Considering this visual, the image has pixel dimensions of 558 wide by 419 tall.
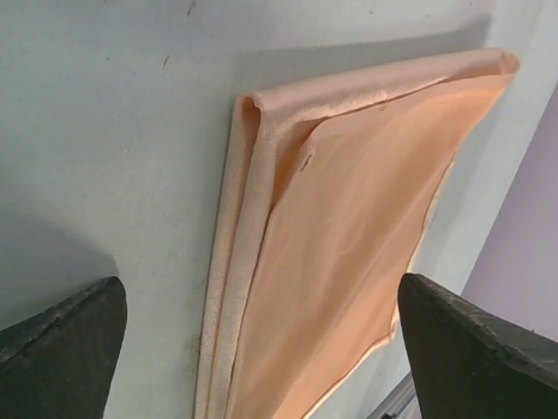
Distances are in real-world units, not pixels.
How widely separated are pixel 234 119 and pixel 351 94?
5.8cm

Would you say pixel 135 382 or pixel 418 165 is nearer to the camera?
pixel 135 382

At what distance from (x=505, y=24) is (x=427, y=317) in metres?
0.302

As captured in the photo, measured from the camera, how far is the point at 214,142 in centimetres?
15.6

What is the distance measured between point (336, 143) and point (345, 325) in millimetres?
169

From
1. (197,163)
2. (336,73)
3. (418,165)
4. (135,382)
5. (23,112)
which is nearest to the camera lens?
(23,112)

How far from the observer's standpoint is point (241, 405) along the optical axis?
24.1cm

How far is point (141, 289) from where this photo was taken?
156mm

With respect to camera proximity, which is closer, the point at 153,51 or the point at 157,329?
the point at 153,51

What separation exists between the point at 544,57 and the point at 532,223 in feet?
0.968

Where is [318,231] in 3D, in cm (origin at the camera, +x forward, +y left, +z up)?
(23.3, -1.8, -1.0)

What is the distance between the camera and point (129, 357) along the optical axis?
6.49 inches

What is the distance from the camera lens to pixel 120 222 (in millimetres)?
138

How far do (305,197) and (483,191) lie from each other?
0.396 m

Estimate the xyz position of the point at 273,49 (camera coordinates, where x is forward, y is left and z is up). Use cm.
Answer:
(16.1, 0.2, 5.0)

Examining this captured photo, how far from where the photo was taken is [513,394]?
0.274 feet

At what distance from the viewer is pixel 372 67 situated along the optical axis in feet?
0.712

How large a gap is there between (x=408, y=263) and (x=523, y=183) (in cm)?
40.8

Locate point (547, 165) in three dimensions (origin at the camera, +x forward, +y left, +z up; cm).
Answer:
(70.3, -35.9, 5.9)

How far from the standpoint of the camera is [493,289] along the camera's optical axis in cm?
77.4

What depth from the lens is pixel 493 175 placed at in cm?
55.9

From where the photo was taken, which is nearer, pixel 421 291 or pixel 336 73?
pixel 421 291

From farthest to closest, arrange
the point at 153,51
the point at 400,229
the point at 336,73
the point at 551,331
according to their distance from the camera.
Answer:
the point at 551,331, the point at 400,229, the point at 336,73, the point at 153,51
